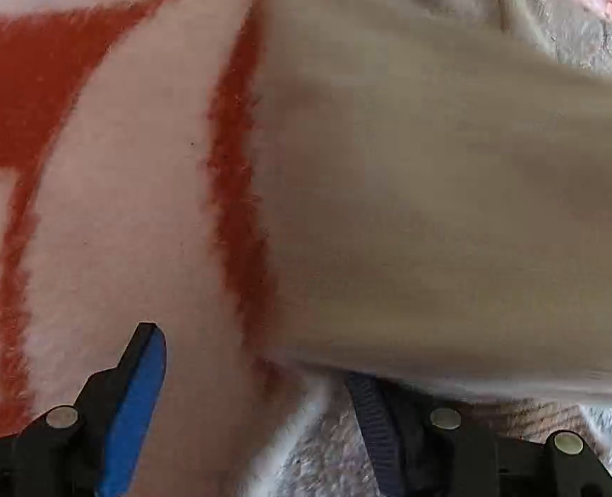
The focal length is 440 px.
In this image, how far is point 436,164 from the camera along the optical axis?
0.403 feet

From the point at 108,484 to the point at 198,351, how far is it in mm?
68

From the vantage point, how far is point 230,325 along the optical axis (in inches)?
5.38

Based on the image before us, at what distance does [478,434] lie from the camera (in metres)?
0.08

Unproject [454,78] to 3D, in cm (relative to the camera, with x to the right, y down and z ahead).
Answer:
(5.4, -5.8, 13.8)

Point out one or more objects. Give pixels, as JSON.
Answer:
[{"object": "small beige knit sweater", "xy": [462, 186]}]

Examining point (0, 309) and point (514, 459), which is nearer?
point (514, 459)

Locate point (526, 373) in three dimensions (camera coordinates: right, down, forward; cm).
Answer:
(5.4, 3.1, 9.3)

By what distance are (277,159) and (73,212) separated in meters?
0.08

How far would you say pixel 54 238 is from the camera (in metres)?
0.14

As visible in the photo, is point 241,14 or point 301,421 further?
point 241,14

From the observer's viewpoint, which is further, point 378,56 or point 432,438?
point 378,56

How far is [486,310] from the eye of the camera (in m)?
0.10

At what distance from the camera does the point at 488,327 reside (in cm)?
9.8

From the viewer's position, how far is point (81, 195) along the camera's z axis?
0.15 metres

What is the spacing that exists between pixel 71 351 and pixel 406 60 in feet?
0.51

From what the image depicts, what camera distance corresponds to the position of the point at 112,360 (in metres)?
0.13

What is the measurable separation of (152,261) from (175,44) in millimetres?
97
